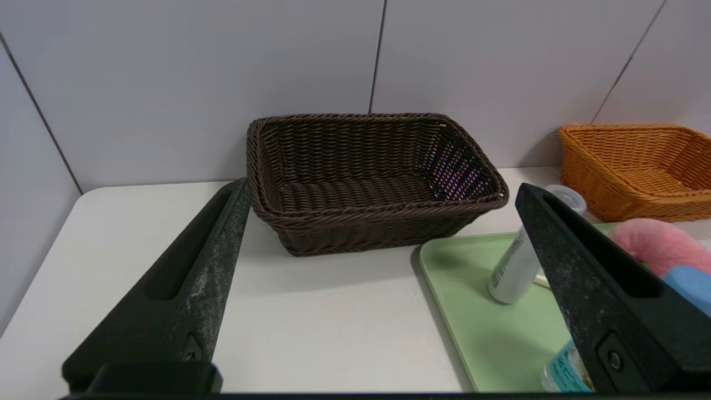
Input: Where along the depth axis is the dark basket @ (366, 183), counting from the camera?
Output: Approximately 0.546 metres.
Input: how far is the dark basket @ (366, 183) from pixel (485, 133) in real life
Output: Approximately 0.215 metres.
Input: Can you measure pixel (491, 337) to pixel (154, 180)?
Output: Approximately 0.484 metres.
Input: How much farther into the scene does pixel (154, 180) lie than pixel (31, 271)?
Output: Approximately 0.123 metres.
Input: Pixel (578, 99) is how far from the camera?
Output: Approximately 0.572 metres.
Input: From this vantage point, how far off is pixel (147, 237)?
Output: Approximately 0.439 metres.
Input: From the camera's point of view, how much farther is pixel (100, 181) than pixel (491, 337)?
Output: Approximately 0.112 metres.
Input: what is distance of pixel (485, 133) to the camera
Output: Approximately 0.581 metres.
